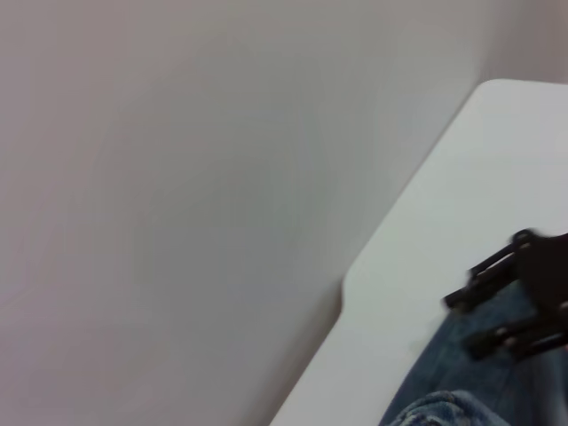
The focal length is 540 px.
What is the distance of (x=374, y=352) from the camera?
1.682ft

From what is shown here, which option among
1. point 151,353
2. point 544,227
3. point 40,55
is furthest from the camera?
point 544,227

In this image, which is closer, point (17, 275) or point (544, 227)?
point (17, 275)

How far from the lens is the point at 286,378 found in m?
0.55

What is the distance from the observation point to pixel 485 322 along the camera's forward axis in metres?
0.50

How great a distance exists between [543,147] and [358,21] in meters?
0.29

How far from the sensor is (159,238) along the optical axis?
1.217ft

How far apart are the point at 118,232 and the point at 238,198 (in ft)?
0.35

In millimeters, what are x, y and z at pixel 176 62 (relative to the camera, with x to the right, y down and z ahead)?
(-65, -97, 345)

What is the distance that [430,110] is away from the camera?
64.1 cm

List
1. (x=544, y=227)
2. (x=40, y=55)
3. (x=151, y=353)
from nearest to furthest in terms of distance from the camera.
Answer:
(x=40, y=55) → (x=151, y=353) → (x=544, y=227)

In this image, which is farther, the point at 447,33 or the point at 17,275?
the point at 447,33

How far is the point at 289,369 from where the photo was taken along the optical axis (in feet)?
1.79

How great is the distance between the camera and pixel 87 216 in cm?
32.6

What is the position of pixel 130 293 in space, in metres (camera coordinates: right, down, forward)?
(-0.099, 0.052, 0.364)

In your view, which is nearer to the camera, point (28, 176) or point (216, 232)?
point (28, 176)

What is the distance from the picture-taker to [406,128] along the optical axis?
60.8 cm

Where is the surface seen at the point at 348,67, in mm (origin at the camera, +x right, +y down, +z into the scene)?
(64, -134, 490)

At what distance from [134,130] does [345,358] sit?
0.30m

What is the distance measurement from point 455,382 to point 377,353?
73mm

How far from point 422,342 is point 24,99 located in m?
0.39

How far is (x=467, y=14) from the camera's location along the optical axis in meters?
0.65

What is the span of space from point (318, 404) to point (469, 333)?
0.501 ft
